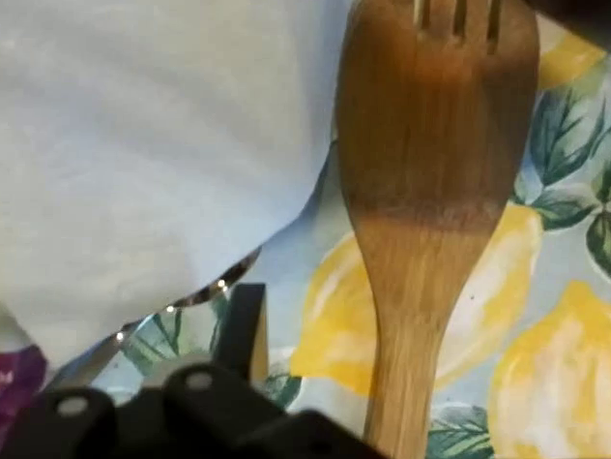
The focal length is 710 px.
**How much distance lies between the point at 542,457 and the white paper-like sheet at pixel 92,78, point to point? Round it. Say it as you would aloud.**
Twenty-two centimetres

**Where along the depth axis is the white paper-like sheet at pixel 92,78, counting from the camera? Round it. Say it as you would aloud.**
Fifteen centimetres

**What's the camera depth reading for the slotted wooden spatula at pixel 430,137? Round it. Say it as you would aloud.**
Twenty-one centimetres

**Is the gap between the camera and the point at 341,370 smaller than 11 centimetres?**
Nope

**How far away from the viewer does the point at 542,457 sit? Round it. Say it as you would aloud.**
Twenty-seven centimetres

**What's the as-the-crow-flies distance from the slotted wooden spatula at pixel 430,137 to the point at 341,370? Round it. Say it as you would aloud.**
Eight centimetres

